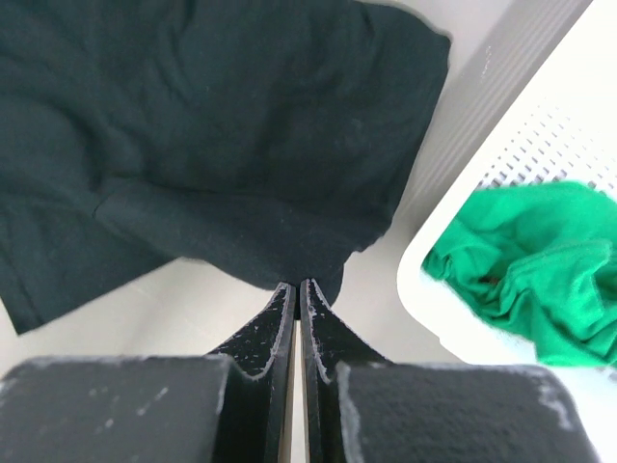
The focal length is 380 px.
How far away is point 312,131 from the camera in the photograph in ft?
1.082

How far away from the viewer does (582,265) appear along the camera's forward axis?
0.260 metres

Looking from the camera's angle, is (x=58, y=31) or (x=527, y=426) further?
(x=58, y=31)

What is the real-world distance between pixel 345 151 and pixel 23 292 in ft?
1.056

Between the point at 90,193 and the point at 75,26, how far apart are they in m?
0.138

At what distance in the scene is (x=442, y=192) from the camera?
1.165ft

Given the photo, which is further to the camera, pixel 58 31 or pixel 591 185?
pixel 591 185

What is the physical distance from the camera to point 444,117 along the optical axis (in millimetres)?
343

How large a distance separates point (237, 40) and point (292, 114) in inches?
2.97

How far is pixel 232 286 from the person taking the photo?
358 mm

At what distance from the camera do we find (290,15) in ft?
1.034

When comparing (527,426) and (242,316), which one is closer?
(527,426)

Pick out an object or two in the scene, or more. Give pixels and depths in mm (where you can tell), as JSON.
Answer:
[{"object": "white mesh basket", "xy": [501, 145]}, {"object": "green t-shirt", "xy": [525, 260], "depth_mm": 287}, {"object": "black cloth", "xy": [222, 125], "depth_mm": 324}]

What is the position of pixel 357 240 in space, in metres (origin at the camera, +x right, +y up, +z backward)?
(0.041, -0.005, -0.322)

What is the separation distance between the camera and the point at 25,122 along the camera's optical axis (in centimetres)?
31.5

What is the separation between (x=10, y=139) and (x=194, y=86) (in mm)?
161

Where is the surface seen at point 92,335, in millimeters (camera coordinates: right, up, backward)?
(-207, -96, -358)

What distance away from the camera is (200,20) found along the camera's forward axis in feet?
1.027
